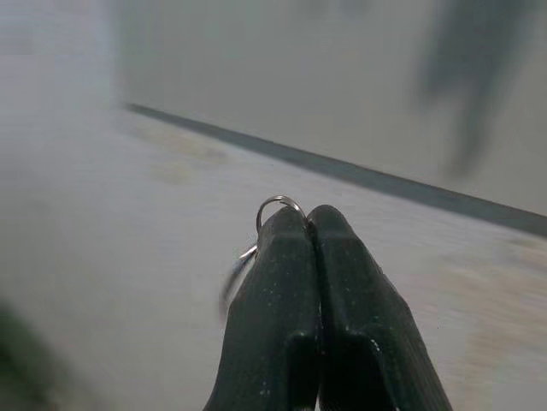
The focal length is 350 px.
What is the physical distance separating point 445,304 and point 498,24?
0.403 ft

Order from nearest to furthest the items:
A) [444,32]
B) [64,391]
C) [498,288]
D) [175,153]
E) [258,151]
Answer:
[444,32] → [498,288] → [258,151] → [175,153] → [64,391]

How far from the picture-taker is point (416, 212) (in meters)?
0.160

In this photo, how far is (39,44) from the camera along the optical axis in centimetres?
27.2

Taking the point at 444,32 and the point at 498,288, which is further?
the point at 498,288

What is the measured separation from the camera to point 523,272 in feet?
0.476

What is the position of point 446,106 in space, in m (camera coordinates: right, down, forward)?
(0.068, -0.036, 0.134)

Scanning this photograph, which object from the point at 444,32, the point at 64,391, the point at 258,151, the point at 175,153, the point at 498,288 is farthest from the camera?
the point at 64,391

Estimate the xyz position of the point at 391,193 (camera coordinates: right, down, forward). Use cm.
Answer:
(5.6, -0.4, 16.3)

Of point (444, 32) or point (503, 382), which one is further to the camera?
point (503, 382)

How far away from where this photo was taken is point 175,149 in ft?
0.765

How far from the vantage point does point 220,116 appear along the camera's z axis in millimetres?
199

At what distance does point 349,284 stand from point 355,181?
4.50 inches

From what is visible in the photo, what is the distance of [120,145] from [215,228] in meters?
0.101

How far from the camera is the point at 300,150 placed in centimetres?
18.1

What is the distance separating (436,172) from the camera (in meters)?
0.146

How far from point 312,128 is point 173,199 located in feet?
0.431

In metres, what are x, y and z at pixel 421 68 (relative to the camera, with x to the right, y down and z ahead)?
(0.058, -0.051, 0.133)

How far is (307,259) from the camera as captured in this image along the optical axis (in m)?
0.069

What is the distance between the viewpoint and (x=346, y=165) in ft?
0.557

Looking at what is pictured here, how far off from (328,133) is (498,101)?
0.226 ft

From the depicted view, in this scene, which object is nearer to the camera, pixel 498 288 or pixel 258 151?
pixel 498 288

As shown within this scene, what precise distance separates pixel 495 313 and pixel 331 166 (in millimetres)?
102
